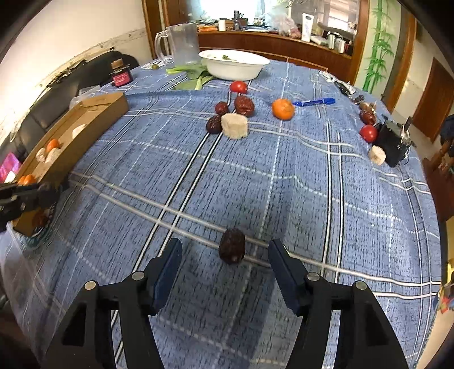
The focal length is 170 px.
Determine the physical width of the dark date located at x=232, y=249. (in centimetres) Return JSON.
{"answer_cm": 1.9}
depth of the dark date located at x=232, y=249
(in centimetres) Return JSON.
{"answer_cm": 12.0}
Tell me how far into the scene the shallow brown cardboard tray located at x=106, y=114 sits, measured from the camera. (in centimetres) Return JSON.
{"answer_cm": 22.3}
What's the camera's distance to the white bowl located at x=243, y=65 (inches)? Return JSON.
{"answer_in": 10.2}
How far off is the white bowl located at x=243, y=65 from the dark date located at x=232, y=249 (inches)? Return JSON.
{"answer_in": 12.5}
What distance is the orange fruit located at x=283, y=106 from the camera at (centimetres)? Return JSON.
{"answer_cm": 20.7}
